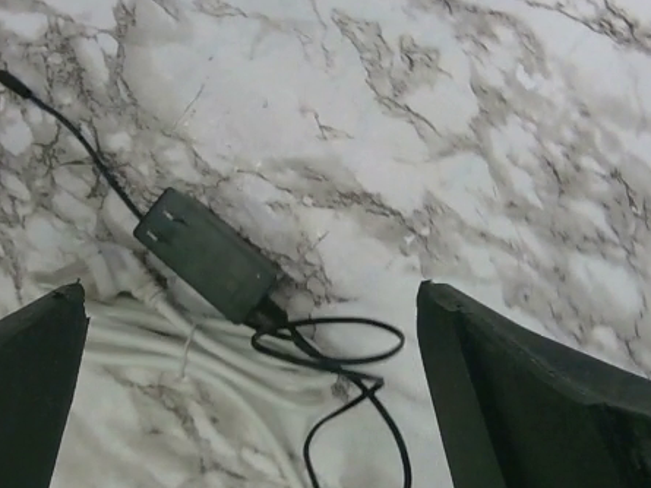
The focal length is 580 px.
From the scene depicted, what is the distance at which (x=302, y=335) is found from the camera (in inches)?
12.55

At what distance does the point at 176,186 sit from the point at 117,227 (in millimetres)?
43

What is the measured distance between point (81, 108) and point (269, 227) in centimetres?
13.8

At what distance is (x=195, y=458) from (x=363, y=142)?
20.4 centimetres

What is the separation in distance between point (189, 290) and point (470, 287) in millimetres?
157

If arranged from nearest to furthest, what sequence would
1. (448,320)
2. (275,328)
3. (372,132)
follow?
(448,320) < (275,328) < (372,132)

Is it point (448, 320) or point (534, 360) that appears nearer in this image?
point (534, 360)

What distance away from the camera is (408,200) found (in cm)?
32.1

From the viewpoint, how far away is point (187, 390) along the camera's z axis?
1.075 ft

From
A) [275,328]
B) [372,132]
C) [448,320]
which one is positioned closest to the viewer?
[448,320]

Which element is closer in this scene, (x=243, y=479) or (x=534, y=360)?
(x=534, y=360)

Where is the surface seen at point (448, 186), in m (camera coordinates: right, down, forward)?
(0.067, -0.032, 0.320)

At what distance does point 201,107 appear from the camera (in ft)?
1.085

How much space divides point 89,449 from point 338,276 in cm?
17.9

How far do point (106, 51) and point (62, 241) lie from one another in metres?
0.119

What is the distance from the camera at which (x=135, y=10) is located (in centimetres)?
33.5

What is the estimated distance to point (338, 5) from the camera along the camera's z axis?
326 mm

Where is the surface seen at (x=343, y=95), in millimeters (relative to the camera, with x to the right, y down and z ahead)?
(10, -84, 325)

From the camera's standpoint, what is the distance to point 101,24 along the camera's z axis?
0.336 metres

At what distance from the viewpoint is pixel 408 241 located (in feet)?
1.052

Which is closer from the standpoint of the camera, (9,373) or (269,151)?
(9,373)

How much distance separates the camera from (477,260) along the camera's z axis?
0.318 metres

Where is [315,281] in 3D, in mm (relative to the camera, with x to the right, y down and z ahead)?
(-6, 21, 324)
